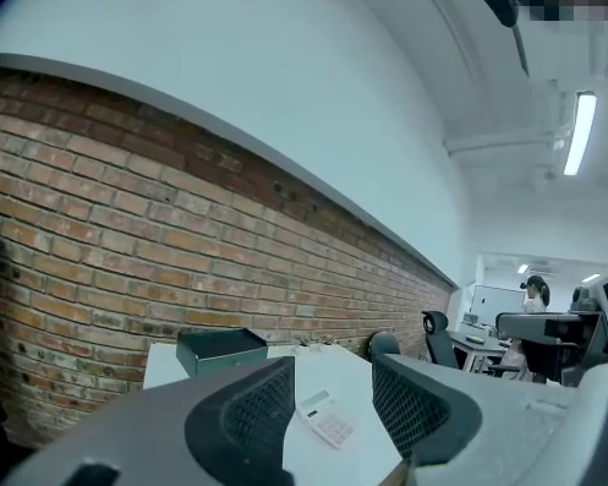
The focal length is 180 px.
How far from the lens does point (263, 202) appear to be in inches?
28.20

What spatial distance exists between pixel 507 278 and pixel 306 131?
197.35 inches

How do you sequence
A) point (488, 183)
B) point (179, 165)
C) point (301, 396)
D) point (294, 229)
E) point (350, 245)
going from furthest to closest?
point (488, 183), point (350, 245), point (294, 229), point (179, 165), point (301, 396)

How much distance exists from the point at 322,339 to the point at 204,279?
1.759ft

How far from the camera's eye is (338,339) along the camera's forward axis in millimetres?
947

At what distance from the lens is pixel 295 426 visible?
0.29m

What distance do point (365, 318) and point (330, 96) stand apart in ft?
4.03

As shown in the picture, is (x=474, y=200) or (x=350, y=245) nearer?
(x=350, y=245)

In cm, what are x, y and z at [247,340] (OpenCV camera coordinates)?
(-19.9, 32.4, 57.3)

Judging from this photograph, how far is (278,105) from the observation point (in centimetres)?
57.1

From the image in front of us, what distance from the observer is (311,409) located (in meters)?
0.34

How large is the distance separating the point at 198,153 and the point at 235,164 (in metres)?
0.13

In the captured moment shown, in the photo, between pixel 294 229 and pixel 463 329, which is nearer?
pixel 294 229

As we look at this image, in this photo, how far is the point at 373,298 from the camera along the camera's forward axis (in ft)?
3.69

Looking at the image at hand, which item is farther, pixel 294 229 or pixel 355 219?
pixel 355 219

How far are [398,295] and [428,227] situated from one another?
0.63 m

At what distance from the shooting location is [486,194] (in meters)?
2.29

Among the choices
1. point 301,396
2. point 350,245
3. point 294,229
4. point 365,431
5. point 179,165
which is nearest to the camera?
point 365,431

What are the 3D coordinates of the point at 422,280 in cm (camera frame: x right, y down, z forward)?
(120.5, 37.7, 161.4)

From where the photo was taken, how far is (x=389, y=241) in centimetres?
121.0

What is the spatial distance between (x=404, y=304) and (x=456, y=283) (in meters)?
1.56

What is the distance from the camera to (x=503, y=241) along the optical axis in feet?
6.50

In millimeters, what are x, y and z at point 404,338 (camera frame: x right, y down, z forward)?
(940, 913, 1452)
